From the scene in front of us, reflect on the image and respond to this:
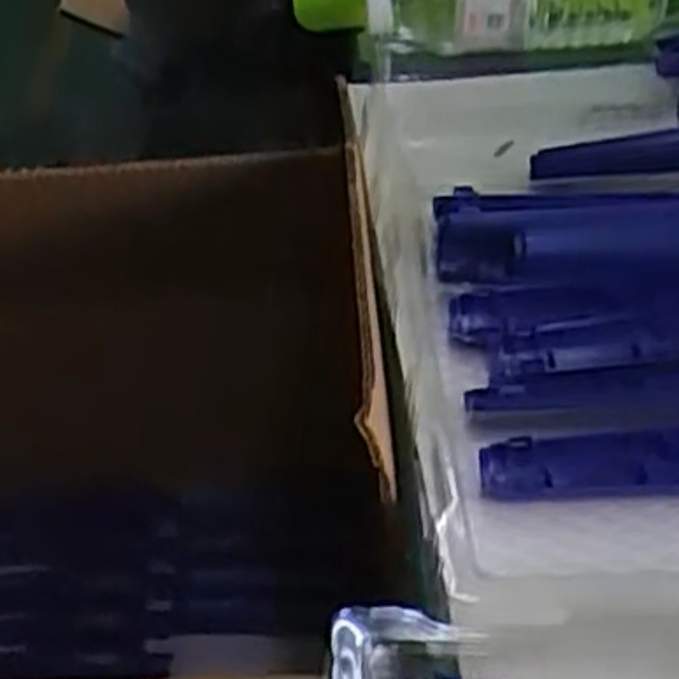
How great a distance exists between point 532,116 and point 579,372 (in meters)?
0.286

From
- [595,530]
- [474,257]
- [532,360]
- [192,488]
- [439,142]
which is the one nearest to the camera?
[595,530]

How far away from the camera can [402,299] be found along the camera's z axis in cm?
63.7

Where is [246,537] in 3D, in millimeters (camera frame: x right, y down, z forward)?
(-83, 177, 955)

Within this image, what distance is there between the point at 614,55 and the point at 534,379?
1.521 feet

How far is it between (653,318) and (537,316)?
5.8 cm

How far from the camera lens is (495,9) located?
876 millimetres

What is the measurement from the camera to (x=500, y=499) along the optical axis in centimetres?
49.9

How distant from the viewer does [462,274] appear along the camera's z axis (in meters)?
0.619

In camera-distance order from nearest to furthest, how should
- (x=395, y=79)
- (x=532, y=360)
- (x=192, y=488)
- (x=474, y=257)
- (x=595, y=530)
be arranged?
(x=595, y=530) → (x=532, y=360) → (x=474, y=257) → (x=395, y=79) → (x=192, y=488)

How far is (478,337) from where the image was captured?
0.586m

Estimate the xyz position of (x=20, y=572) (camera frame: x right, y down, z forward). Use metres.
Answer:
(-0.278, 0.203, 0.914)

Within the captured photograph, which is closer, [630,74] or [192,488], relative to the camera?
[630,74]

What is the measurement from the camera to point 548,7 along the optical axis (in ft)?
3.058

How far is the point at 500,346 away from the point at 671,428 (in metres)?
0.097

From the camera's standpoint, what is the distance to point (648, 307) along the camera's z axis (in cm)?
58.5

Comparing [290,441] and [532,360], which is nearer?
[532,360]

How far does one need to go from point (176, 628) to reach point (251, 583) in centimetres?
7.7

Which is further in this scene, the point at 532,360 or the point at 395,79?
the point at 395,79

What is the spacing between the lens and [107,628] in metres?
0.870

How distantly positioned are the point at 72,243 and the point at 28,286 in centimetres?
7.2

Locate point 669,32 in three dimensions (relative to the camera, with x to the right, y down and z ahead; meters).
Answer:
(0.260, -0.242, 0.907)

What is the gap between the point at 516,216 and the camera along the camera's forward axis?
0.644 metres
